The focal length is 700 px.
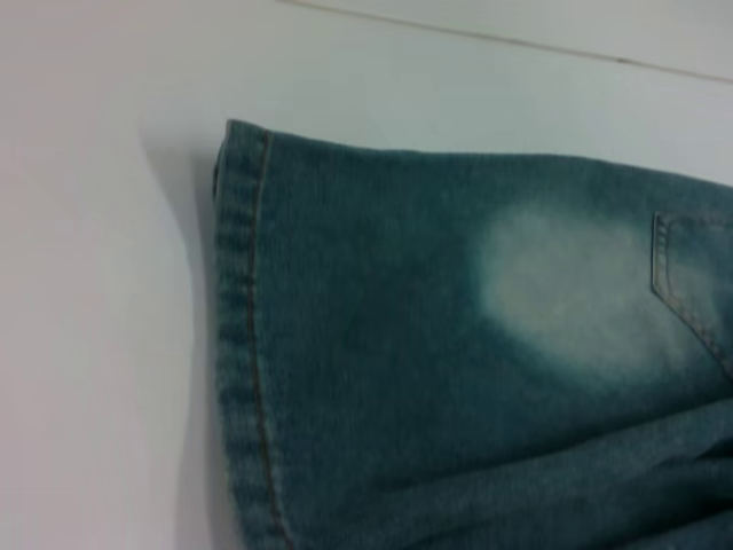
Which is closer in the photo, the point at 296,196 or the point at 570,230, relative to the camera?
the point at 296,196

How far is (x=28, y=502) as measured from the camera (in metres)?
0.19

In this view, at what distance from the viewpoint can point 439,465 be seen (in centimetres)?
24.8

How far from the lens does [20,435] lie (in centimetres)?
19.6

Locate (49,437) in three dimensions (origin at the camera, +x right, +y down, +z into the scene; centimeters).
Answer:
(-8.8, 4.5, 19.9)

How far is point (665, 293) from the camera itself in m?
0.36

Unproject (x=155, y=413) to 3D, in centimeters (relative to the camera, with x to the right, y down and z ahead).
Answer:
(-6.3, 4.2, 21.6)

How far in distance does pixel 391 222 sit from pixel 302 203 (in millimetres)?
42

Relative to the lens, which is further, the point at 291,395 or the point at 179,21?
the point at 179,21

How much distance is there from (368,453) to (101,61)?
0.625 ft

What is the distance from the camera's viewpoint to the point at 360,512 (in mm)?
214

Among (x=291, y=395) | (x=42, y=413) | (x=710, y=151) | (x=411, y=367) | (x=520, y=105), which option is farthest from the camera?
(x=710, y=151)

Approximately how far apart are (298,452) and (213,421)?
29mm

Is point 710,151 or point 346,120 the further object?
point 710,151

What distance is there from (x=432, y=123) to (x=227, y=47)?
10.9cm

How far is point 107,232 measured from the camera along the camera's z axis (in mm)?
244

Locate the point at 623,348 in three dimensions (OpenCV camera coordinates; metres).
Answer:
(0.122, 0.033, 0.325)

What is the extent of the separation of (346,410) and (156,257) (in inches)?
3.38

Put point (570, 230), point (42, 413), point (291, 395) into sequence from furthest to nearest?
point (570, 230), point (291, 395), point (42, 413)

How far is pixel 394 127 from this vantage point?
348 millimetres

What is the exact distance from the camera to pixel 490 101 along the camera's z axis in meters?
0.40

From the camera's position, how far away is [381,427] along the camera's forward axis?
0.25 m

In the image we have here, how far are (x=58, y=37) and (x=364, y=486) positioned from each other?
0.703 feet
